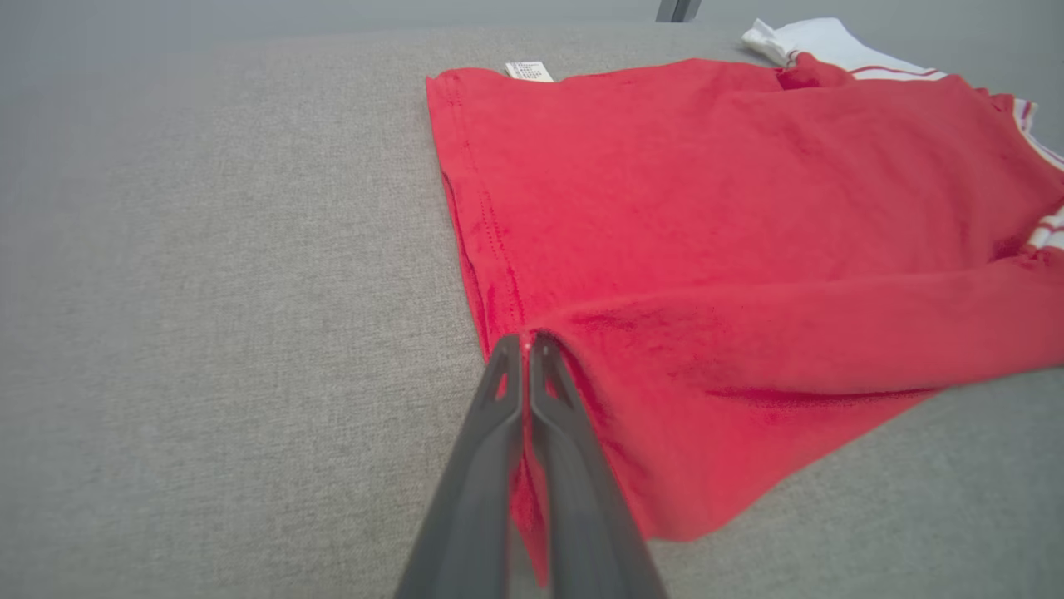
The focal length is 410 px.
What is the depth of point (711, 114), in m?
0.241
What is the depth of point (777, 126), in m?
0.236
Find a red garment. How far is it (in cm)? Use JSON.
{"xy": [751, 223], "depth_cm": 19.9}
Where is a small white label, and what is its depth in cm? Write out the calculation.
Position in the image: (529, 71)
Edge pixels: (507, 67), (547, 72)
Size in the image = √((547 − 507)² + (72 − 67)²) = 40 px
Real size ≈ 2.7 cm
Distance from the camera = focal length × real size ÷ size in the image = 410 × 2.7 ÷ 40 = 27.7 cm
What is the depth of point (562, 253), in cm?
18.2
